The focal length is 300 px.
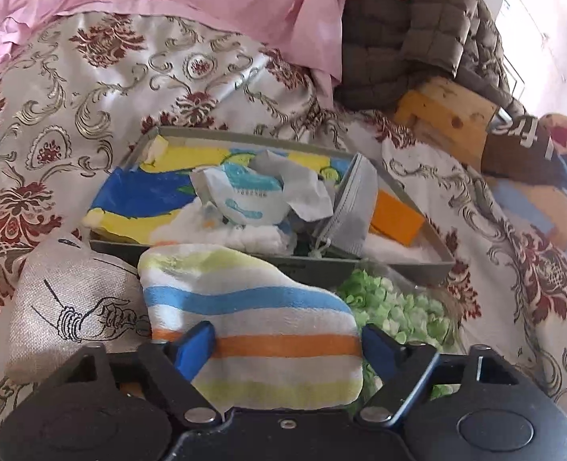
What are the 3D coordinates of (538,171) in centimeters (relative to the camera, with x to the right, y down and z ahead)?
(44.3, -11.7, 37.2)

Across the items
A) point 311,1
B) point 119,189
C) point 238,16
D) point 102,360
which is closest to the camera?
point 102,360

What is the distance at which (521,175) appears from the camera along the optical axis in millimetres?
401

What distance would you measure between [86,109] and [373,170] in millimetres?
391

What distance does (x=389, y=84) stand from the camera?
0.634 metres

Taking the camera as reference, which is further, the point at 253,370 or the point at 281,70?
the point at 281,70

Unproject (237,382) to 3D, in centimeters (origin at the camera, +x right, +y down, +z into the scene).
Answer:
(-2.3, 7.5, 13.4)

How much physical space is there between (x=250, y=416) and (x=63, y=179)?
32.5cm

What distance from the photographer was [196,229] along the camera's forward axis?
0.812 ft

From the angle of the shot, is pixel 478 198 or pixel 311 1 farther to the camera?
pixel 311 1

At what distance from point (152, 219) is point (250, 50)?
430 millimetres

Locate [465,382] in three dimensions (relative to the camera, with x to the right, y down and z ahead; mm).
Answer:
(50, 41, 63)

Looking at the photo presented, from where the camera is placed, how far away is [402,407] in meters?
0.058

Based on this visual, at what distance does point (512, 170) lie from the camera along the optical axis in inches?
16.27

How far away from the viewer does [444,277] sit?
11.33 inches

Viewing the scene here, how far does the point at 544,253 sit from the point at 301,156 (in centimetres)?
39.2

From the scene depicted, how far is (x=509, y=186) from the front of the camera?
1.400ft

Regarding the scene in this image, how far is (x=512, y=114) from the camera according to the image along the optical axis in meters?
0.610

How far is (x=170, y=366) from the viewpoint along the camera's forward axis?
0.077m

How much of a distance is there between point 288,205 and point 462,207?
293 mm

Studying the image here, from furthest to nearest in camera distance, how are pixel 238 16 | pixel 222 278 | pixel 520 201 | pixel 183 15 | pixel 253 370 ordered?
pixel 238 16 > pixel 183 15 > pixel 520 201 > pixel 222 278 > pixel 253 370

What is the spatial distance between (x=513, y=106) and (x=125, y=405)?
959 millimetres

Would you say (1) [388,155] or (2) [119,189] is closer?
(2) [119,189]
